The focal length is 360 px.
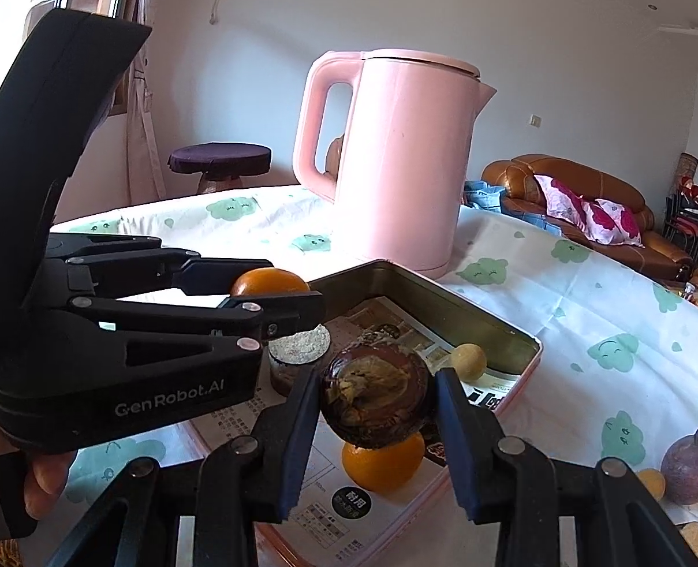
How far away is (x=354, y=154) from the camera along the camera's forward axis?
342mm

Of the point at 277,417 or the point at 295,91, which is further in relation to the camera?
the point at 295,91

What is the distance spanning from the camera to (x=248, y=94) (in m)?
2.083

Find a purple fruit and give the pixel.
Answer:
(692, 472)

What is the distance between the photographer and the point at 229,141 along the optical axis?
7.271 ft

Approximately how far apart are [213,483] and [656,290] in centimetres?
43.9

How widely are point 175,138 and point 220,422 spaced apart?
8.231 feet

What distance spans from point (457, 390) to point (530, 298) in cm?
30.1

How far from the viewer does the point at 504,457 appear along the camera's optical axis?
0.225 ft

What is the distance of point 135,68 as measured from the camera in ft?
5.209

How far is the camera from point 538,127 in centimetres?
242.4

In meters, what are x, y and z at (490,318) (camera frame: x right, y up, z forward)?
(0.099, -0.025, 0.235)

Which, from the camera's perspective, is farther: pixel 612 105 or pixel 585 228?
pixel 612 105

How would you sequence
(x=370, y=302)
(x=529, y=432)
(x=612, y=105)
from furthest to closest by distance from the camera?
(x=612, y=105) > (x=370, y=302) > (x=529, y=432)

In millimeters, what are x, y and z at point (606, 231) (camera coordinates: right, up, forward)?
(1867, 385, 2070)

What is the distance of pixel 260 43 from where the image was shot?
192.2cm

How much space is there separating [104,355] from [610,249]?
2715 millimetres

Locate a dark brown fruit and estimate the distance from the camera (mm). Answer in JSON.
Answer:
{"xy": [376, 395], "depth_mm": 105}

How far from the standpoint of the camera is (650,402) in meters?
0.215
